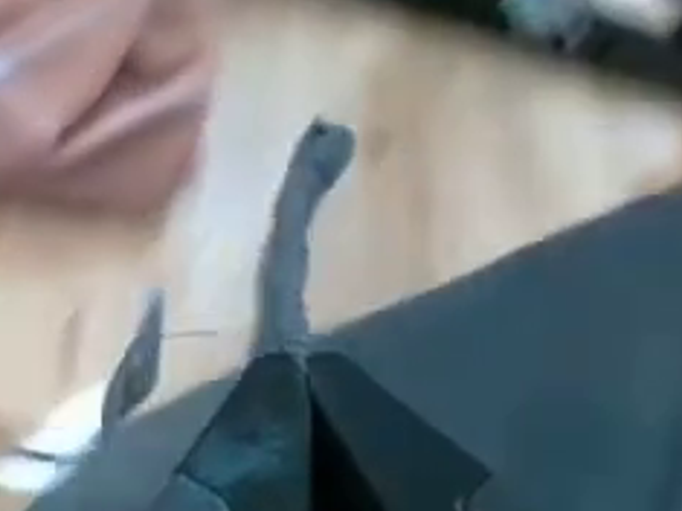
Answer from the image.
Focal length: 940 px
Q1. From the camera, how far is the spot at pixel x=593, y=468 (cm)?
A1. 20.3 cm

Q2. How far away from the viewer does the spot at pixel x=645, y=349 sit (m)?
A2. 0.221 m

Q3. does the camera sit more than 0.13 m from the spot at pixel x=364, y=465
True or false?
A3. false

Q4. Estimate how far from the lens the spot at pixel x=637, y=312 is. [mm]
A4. 225 mm

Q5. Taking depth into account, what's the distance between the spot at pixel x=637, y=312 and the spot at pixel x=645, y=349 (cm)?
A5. 0.9 cm

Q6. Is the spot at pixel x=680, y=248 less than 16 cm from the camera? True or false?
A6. false

